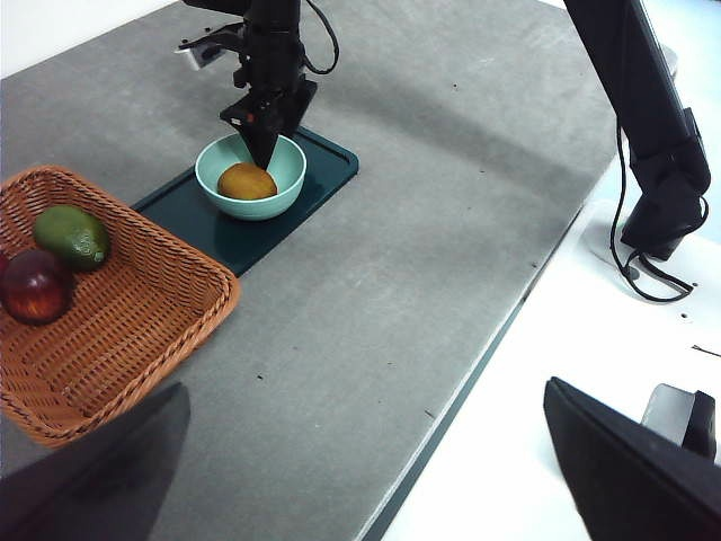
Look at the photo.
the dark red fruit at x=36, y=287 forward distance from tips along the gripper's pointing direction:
31 centimetres
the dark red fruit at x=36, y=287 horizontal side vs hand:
left
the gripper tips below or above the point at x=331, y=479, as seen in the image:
above
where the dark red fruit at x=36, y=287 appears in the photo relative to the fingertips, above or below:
above
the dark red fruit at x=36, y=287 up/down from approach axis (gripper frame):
down by 10 centimetres
